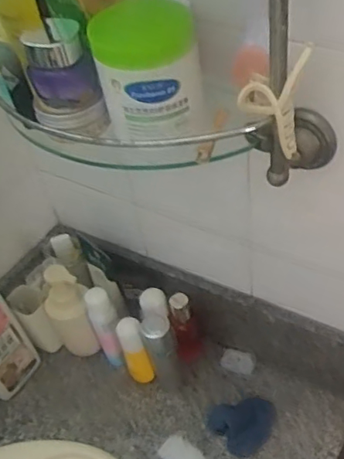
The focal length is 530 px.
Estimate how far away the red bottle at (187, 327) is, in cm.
87.8
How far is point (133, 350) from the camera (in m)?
0.84
